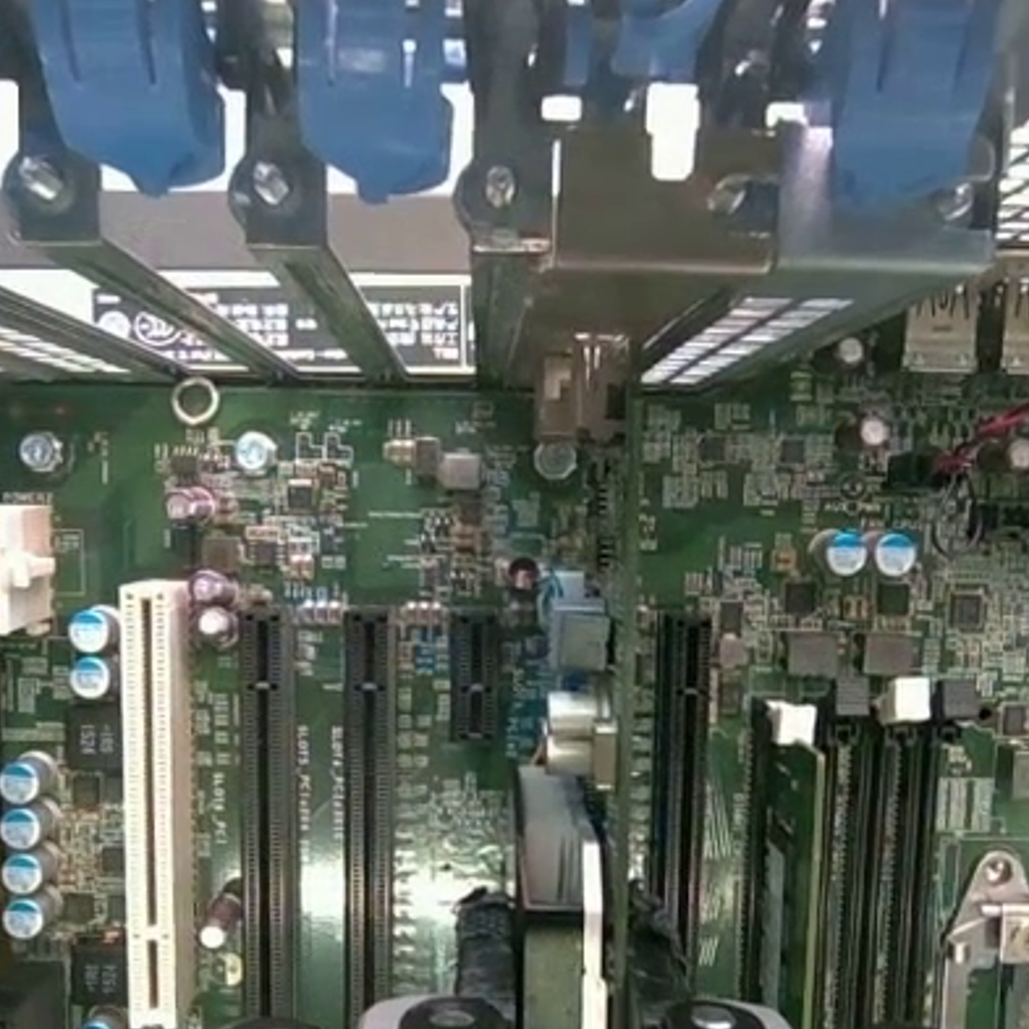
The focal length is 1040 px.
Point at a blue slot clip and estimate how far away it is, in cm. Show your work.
Position in the image: (370, 64)
Edge pixels: (297, 81), (443, 81)
Size in pixels = 443 − 297 = 146 px
True size ≈ 1.1 cm
Depth = focal length × true size ÷ size in pixels = 1040 × 1.1 ÷ 146 = 7.8 cm
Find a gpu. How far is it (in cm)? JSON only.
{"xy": [561, 1006], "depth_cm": 12.7}
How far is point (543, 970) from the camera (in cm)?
12.8
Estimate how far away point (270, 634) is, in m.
0.202
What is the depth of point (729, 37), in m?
0.086
